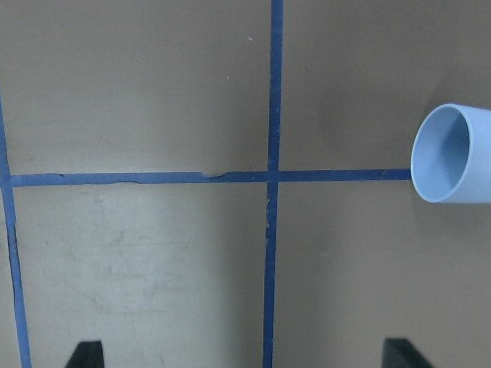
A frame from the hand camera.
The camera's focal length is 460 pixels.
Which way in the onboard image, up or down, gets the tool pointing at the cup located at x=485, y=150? up
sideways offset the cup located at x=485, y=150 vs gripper right: 18 cm
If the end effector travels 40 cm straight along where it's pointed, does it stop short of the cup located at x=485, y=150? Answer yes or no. no
